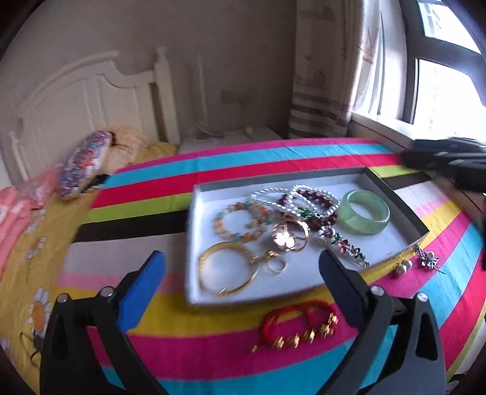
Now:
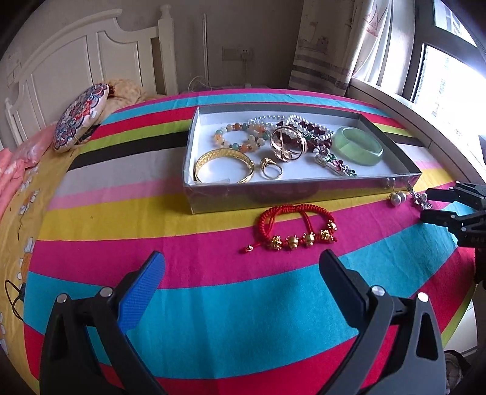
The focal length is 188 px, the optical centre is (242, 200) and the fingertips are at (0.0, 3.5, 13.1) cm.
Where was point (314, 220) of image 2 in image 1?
[316, 316]
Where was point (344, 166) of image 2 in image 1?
[350, 246]
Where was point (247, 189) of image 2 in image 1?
[249, 301]
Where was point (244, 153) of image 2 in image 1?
[246, 244]
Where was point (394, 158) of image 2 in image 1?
[401, 216]
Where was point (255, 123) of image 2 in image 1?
[257, 202]
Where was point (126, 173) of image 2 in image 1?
[131, 260]
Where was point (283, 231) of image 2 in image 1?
[286, 330]
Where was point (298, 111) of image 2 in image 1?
[300, 178]
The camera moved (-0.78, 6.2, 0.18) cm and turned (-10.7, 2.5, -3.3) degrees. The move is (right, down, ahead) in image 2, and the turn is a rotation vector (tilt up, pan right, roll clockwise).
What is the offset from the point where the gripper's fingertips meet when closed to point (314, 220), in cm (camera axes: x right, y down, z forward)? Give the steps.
Same point in image 1: (316, 316)
Lens distortion: too large to triangulate
Estimated depth ≈ 15.4 cm
Right of the camera ≈ 6.3 cm
Down from the camera ≈ 1.8 cm
Offset = (right, down, depth) - fingertips = (6.3, 1.8, 15.4) - (0.0, 3.5, 13.1) = (6.3, -1.7, 2.3) cm
Between the fingers? no
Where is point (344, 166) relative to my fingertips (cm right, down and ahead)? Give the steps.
Same point in image 1: (350, 246)
Lens distortion: too large to triangulate
Estimated depth ≈ 19.2 cm
Right of the camera ≈ 11.8 cm
Down from the camera ≈ -3.8 cm
Offset = (right, down, depth) - fingertips = (11.8, -3.8, 19.2) - (0.0, 3.5, 13.1) = (11.8, -7.3, 6.1) cm
Between the fingers? no
